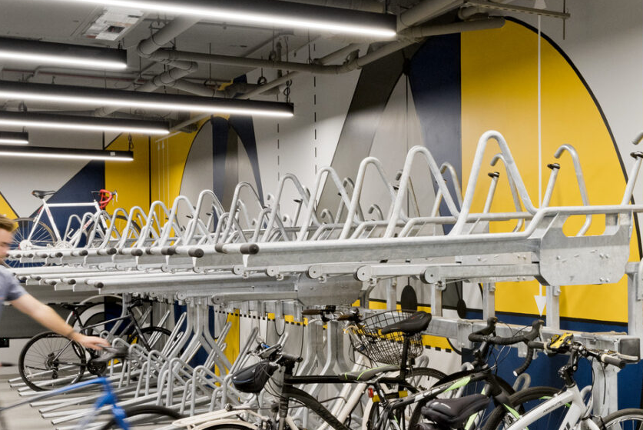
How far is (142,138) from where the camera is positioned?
1431 centimetres

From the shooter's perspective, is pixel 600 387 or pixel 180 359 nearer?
pixel 600 387

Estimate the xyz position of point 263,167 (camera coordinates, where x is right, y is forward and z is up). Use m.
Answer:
(-0.65, 10.29, 0.54)

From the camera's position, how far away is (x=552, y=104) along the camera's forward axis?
5281 millimetres

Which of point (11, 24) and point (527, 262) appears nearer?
point (527, 262)

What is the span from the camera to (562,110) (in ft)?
17.0

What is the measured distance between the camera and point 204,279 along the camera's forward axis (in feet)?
15.9

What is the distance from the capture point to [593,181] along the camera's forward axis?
4.95 metres

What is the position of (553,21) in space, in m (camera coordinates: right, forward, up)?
(1.43, 5.27, 1.19)

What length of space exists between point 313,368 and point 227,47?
4343mm

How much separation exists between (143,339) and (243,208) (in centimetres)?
533

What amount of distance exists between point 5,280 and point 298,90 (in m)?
4.95

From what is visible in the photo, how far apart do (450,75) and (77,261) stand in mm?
3859

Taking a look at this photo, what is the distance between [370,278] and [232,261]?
63 cm

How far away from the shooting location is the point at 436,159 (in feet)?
21.9

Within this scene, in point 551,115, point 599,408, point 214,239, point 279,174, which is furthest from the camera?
point 279,174

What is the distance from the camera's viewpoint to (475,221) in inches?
214

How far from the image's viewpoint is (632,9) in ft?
15.0

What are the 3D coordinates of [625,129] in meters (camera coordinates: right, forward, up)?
(1.68, 4.64, 0.48)

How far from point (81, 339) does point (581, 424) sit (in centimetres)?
239

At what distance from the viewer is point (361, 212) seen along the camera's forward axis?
713 centimetres

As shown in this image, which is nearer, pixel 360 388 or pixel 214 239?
pixel 360 388

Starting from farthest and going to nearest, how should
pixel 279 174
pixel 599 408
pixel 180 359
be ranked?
pixel 279 174, pixel 180 359, pixel 599 408
